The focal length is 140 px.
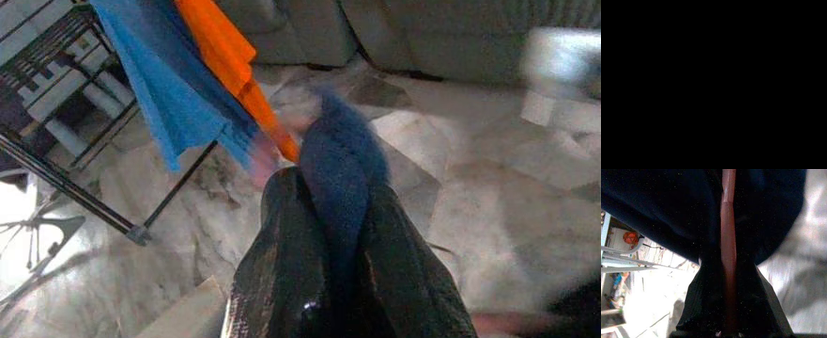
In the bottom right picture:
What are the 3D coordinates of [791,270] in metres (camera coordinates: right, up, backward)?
(0.335, -0.081, -0.619)

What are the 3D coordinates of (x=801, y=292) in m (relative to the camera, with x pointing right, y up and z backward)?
(0.356, -0.167, -0.584)

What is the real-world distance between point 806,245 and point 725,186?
63.7 centimetres

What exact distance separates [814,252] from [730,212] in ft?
2.059

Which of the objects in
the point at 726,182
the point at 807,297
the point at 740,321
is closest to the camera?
the point at 740,321

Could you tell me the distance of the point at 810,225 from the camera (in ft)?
1.960

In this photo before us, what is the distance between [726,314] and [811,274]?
63.8cm

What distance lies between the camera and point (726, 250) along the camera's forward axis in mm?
74

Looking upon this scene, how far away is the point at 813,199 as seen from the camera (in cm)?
60.7

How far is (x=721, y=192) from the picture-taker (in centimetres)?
8.7

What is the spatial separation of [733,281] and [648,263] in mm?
851

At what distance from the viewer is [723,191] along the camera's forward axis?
3.38 inches

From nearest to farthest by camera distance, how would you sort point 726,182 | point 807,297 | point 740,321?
point 740,321, point 726,182, point 807,297

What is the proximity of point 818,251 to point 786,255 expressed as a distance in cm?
11.7

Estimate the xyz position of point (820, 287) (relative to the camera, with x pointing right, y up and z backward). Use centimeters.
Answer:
(40.5, -13.8, -54.3)

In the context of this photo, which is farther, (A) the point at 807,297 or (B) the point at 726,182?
(A) the point at 807,297

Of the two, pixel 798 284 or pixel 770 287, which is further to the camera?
pixel 798 284

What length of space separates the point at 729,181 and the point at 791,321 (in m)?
0.677

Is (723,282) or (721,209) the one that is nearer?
(723,282)

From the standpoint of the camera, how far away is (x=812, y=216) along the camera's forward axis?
0.598 meters

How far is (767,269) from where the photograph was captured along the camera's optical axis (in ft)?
2.251

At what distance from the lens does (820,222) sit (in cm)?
57.5

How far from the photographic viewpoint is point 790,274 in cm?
61.9
